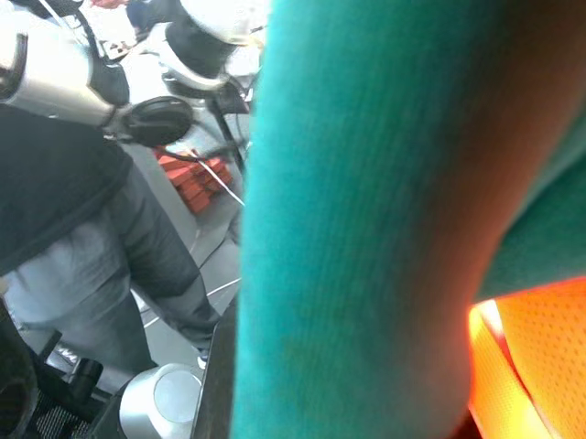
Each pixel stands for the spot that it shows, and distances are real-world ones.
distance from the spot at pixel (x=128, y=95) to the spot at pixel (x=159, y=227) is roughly 0.500 meters
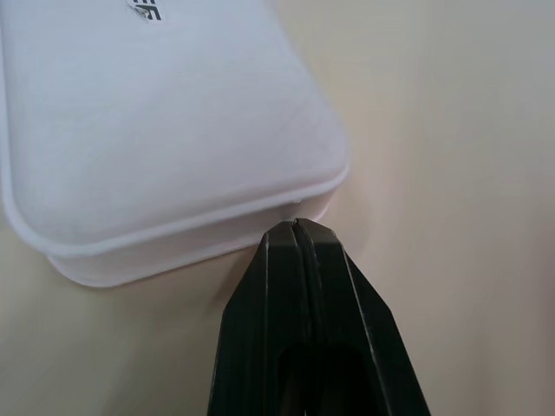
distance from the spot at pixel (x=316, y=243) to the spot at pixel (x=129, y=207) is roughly 0.042 meters
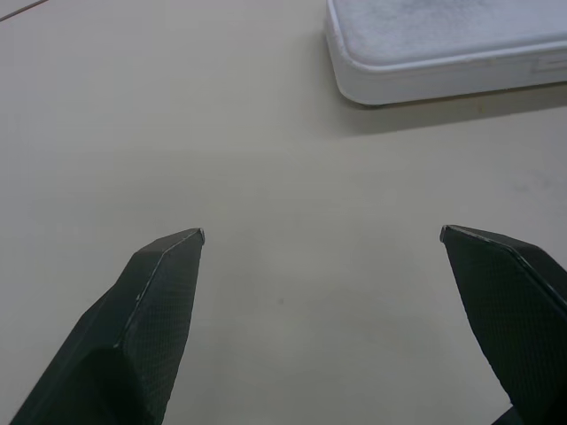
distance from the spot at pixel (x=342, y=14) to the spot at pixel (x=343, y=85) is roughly 0.034 meters
